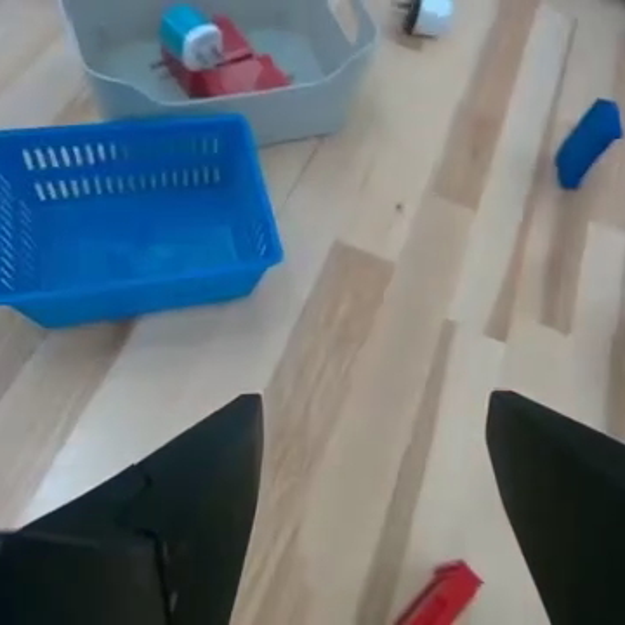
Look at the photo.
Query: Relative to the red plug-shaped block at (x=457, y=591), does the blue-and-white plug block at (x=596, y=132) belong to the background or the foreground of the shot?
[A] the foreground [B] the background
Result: B
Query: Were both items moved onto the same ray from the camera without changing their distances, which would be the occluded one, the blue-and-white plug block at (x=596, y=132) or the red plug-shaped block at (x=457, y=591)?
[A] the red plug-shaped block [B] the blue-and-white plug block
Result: B
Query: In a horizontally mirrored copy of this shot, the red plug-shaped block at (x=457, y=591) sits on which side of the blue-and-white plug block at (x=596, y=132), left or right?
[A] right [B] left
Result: A
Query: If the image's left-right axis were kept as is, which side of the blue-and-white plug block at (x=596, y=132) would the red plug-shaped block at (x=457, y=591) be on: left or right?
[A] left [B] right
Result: A
